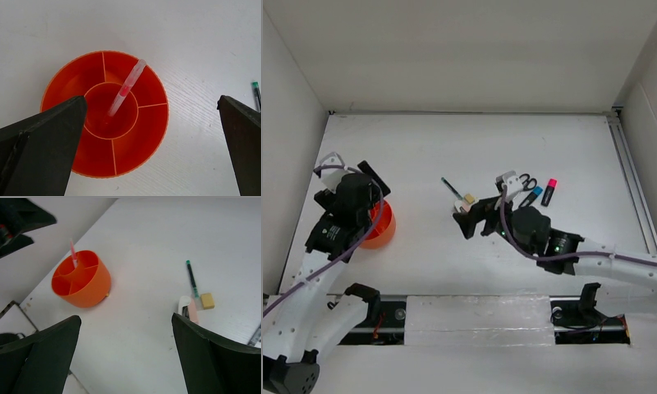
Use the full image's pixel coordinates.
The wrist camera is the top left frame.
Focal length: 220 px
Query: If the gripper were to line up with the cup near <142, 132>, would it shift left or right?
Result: For the cup near <142, 132>, it's left.
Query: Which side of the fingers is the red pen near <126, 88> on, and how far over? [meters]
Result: 0.029 m left or so.
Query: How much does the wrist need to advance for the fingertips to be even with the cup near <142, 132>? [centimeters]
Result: Something like 5.4 cm.
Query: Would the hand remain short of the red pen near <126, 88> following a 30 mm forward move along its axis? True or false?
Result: true
